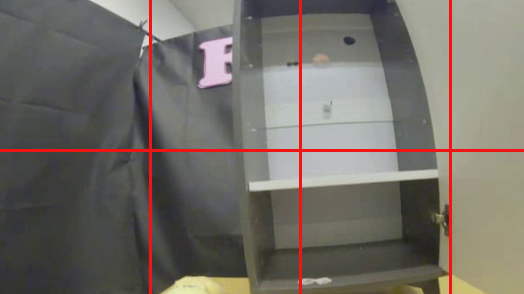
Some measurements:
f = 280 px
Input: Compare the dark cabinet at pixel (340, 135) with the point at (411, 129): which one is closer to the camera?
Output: point at (411, 129)
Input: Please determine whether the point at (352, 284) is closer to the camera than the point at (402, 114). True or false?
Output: True
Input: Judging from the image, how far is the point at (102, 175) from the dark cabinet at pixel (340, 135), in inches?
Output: 33.9
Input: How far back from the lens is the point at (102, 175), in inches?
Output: 36.3
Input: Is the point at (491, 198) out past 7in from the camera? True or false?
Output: True
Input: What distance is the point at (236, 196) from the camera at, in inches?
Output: 39.1
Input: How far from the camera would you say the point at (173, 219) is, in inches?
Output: 39.2
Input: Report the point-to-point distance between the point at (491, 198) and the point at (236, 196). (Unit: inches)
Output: 33.4
